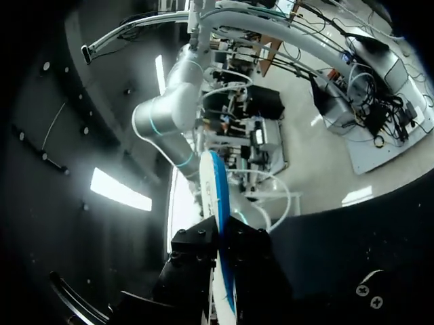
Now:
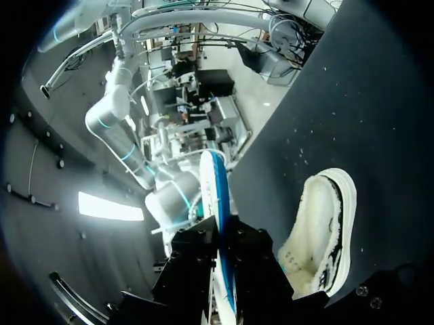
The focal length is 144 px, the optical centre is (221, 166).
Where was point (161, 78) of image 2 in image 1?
[209, 77]
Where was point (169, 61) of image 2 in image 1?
[221, 64]
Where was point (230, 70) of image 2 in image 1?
[282, 94]
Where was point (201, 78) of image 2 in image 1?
[253, 94]
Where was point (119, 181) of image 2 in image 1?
[138, 165]
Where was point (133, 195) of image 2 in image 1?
[148, 183]
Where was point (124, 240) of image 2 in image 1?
[123, 223]
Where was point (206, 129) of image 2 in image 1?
[243, 146]
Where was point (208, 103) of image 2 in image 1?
[252, 121]
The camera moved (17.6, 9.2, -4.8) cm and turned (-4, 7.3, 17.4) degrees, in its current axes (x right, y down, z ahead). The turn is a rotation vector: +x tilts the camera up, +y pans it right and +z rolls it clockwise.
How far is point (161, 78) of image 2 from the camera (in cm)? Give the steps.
Match in image 1: (209, 77)
Lens distortion: too large to triangulate
Depth by eye ≈ 416.0 cm
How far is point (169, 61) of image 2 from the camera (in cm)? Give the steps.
Match in image 1: (221, 64)
Lens distortion: too large to triangulate
Depth by eye ≈ 345.7 cm
